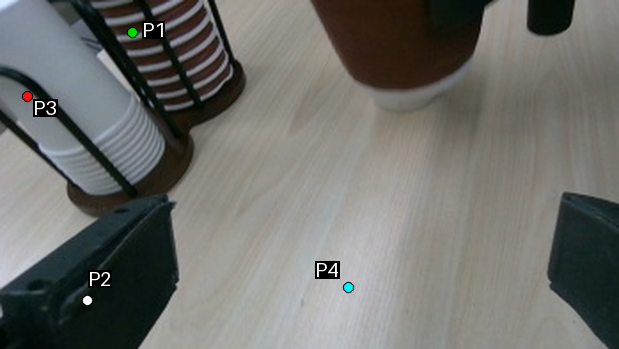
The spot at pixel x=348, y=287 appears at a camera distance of 22.0 cm.
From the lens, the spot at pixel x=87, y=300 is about 6.2 cm away.
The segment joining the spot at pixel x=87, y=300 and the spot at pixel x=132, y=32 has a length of 29.5 cm.
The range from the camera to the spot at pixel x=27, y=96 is 24.3 cm.
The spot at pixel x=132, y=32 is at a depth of 30.7 cm.
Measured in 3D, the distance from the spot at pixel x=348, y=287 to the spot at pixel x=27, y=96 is 22.5 cm.
